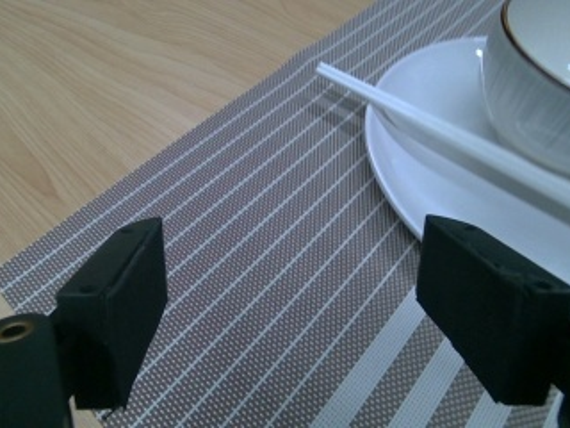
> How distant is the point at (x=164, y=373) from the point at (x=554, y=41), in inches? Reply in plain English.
The vector from the point at (x=554, y=41) to the point at (x=164, y=373) has a length of 10.6 inches.
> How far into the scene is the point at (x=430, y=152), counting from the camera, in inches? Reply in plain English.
Seen from the camera, the point at (x=430, y=152) lies at a depth of 9.0 inches.
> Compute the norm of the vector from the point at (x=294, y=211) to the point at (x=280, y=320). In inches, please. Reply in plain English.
The 3D distance between the point at (x=294, y=211) and the point at (x=280, y=320) comes to 2.3 inches.
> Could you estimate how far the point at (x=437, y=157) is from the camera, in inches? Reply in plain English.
The range from the camera to the point at (x=437, y=157) is 8.9 inches.
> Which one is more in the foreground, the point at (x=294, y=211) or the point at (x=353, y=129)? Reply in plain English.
Between the point at (x=294, y=211) and the point at (x=353, y=129), the lens is nearest to the point at (x=294, y=211).
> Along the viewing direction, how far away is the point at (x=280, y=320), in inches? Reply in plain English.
The camera is separated from the point at (x=280, y=320) by 6.8 inches.
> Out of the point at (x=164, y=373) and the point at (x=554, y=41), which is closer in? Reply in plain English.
Checking the point at (x=164, y=373) against the point at (x=554, y=41), the one with less depth is the point at (x=164, y=373).
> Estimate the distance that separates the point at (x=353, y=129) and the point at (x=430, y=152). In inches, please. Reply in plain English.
The distance separating the point at (x=353, y=129) and the point at (x=430, y=152) is roughly 1.8 inches.
